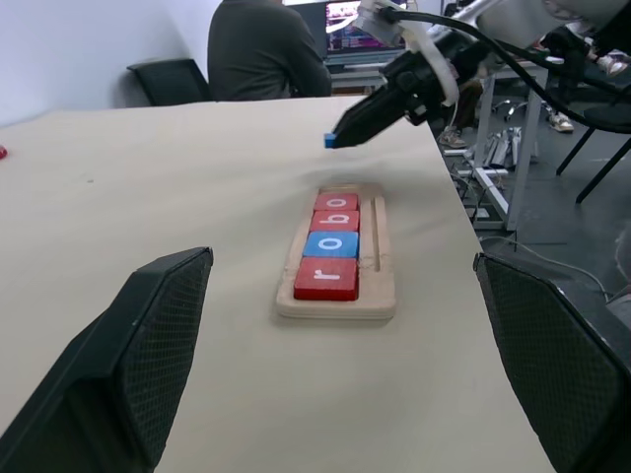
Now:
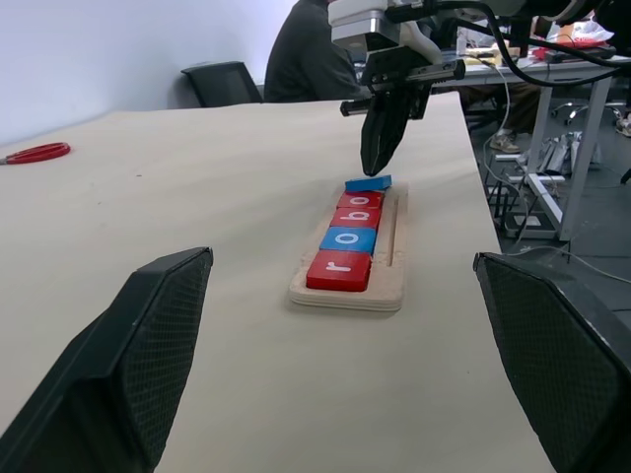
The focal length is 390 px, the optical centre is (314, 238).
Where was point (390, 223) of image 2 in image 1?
[371, 225]
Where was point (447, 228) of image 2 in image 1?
[426, 228]
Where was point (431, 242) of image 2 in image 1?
[413, 244]
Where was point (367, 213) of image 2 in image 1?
[346, 215]
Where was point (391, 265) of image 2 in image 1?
[380, 270]
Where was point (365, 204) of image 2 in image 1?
[342, 206]
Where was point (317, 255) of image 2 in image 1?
[302, 263]
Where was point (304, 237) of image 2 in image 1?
[282, 244]
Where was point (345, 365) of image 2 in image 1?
[347, 379]
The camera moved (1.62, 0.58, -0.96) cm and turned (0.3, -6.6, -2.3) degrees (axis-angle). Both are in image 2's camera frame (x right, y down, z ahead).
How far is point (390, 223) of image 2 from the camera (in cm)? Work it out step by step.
In image 1: (371, 225)
Lens distortion: small
Without the rotation = (371, 225) rotated by (-0.3, 6.6, 2.3) degrees = (418, 230)
Shift in x = 418 - 390 = 28 px
Pixels from centre = 418 - 314 = 104 px
Depth = (focal length * move right - pixels from centre * move ahead) / shift = (390 * 1.62 - 104 * (-0.96)) / 28 = (631.8 - (-99.84)) / 28 = 731.64 / 28 = 26.1 cm
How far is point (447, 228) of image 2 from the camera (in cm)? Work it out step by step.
In image 1: (426, 228)
Lens distortion: small
Without the rotation = (426, 228) rotated by (-0.3, 6.6, 2.3) degrees = (477, 235)
Shift in x = 477 - 447 = 30 px
Pixels from centre = 477 - 314 = 163 px
Depth = (focal length * move right - pixels from centre * move ahead) / shift = (390 * 1.62 - 163 * (-0.96)) / 30 = (631.8 - (-156.48)) / 30 = 788.28 / 30 = 26.3 cm
